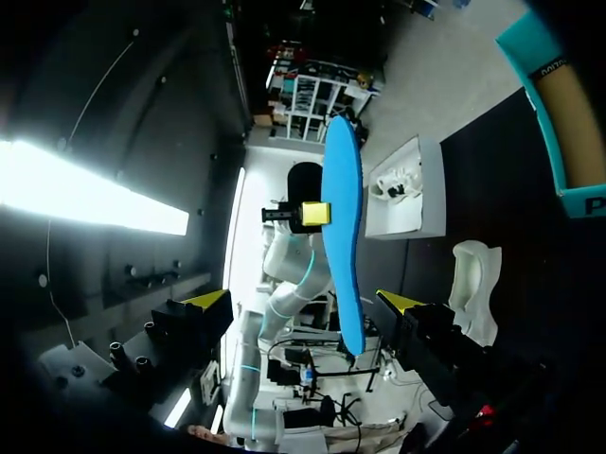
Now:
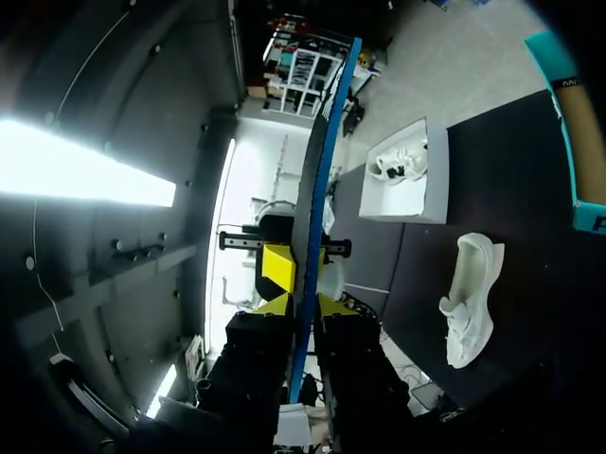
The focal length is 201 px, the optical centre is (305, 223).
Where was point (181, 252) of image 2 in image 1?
[195, 279]
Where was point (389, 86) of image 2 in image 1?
[389, 104]
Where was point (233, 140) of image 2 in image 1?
[242, 168]
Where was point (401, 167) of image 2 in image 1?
[400, 186]
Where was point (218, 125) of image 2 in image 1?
[227, 154]
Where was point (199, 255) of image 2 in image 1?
[213, 283]
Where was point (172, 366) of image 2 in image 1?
[187, 390]
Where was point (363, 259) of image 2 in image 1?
[372, 279]
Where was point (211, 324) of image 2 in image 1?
[227, 350]
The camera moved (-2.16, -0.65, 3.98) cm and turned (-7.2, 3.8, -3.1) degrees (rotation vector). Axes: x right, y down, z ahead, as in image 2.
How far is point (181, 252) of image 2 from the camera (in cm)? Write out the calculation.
Same point in image 1: (195, 279)
Lens distortion: too large to triangulate
Estimated depth ~ 367.4 cm
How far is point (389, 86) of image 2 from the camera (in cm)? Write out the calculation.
Same point in image 1: (389, 104)
Lens distortion: too large to triangulate
Estimated depth ~ 222.7 cm
